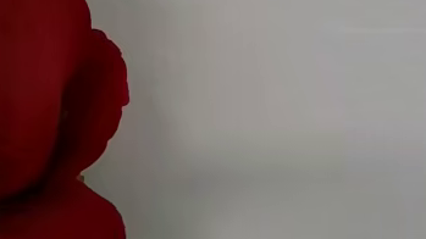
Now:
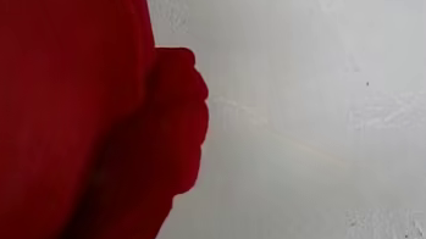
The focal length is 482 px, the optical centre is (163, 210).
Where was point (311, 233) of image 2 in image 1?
out of view
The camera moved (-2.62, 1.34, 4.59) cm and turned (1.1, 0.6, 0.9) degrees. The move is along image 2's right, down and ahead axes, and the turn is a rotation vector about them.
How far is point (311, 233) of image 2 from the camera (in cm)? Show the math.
Same point in image 1: out of view, so can't triangulate
Depth ≈ 10.1 cm
